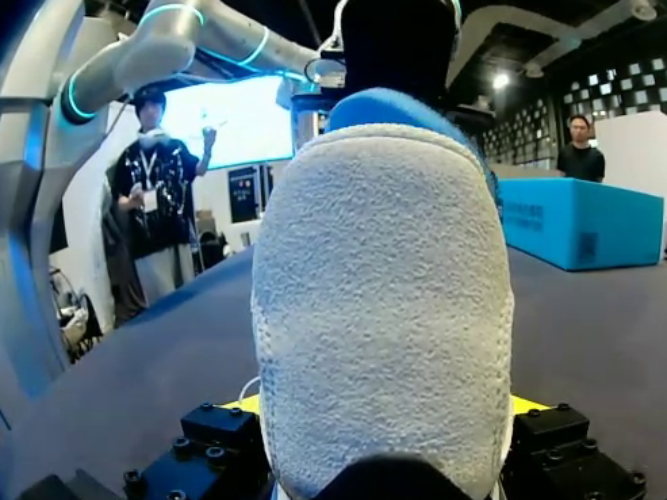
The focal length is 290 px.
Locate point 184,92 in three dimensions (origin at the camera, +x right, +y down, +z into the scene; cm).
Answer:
(-111.8, -114.4, 162.7)

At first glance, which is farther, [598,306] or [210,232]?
[210,232]

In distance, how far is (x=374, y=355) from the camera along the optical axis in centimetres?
5.5

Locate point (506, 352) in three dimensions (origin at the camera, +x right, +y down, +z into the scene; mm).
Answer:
(40, 24, 54)

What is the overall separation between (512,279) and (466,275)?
1.086ft

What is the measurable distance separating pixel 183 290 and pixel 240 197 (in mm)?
4677

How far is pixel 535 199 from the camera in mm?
398

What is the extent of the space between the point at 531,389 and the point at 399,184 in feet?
0.50

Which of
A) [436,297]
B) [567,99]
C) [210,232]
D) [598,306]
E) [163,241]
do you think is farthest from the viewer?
[567,99]

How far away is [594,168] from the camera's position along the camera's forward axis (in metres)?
1.49

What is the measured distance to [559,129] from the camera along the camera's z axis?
13.802 ft

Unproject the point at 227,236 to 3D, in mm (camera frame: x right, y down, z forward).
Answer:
(-1770, -260, 4539)

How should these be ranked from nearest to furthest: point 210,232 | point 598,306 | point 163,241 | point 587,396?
1. point 587,396
2. point 598,306
3. point 163,241
4. point 210,232

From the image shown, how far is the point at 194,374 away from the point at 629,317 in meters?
0.41

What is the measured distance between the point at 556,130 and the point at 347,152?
6717mm

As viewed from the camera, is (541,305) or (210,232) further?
(210,232)

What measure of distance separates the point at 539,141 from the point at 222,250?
6.51 metres

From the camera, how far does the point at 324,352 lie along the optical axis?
0.186 feet

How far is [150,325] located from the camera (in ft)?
0.98

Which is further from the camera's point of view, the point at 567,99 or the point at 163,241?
the point at 567,99

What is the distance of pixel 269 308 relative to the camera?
0.06 m

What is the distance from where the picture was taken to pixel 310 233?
0.210ft

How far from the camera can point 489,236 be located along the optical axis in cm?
5.9
